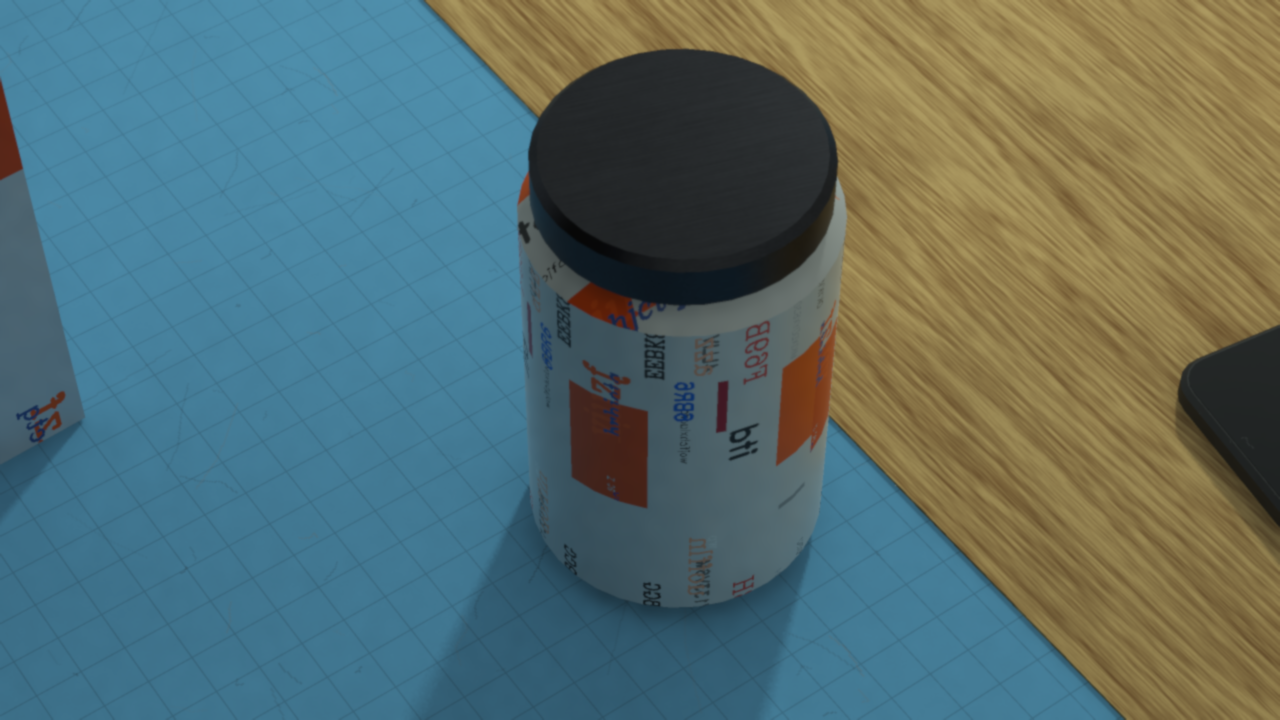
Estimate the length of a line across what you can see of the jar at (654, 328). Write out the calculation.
True size ≈ 7.4 cm
Opposite edges: (522, 328), (836, 328)
Apparent size = 836 − 522 = 314 px
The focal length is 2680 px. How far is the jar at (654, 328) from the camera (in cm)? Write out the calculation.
Distance from the camera = focal length × true size / apparent size = 2680 × 7.4 / 314 = 63.2 cm
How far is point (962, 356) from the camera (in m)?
0.736
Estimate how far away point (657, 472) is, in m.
0.634
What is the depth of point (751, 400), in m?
0.618
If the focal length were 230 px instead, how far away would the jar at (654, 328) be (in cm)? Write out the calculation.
Distance from the camera = focal length × true size / apparent size = 230 × 7.4 / 314 = 5.4 cm
